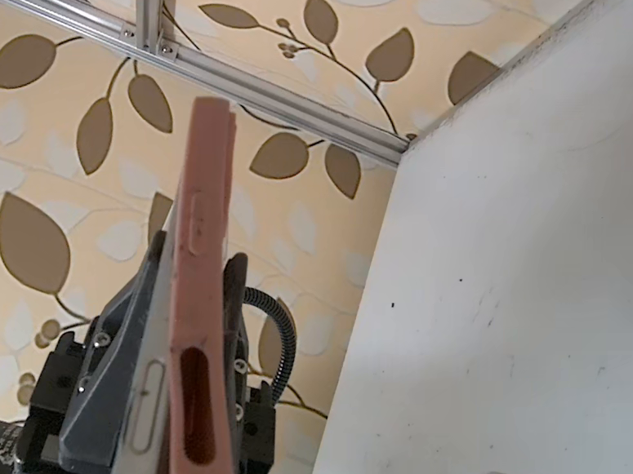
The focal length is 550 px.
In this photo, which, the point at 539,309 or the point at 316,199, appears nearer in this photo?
the point at 539,309

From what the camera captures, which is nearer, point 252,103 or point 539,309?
point 539,309

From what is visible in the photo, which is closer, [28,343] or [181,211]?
[181,211]

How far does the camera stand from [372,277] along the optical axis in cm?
79.7

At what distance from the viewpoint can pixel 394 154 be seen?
0.92 metres

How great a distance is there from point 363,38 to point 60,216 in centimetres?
47.4

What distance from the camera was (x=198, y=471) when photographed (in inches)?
3.14

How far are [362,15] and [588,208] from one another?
1.185ft

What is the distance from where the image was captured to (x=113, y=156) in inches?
31.72

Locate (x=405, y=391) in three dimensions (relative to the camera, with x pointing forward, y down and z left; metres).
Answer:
(0.583, 0.150, -0.086)

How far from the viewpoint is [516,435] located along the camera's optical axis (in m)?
0.41

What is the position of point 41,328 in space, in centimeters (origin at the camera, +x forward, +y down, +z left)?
(72.2, 12.2, 39.4)

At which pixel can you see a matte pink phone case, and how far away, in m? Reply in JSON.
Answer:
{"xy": [202, 400], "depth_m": 0.088}

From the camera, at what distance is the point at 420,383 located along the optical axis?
1.831 ft

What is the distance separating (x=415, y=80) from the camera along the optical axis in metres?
0.77

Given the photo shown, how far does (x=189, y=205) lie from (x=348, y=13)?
0.62 m

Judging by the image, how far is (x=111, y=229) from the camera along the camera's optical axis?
30.81 inches

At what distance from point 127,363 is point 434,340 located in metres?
0.43
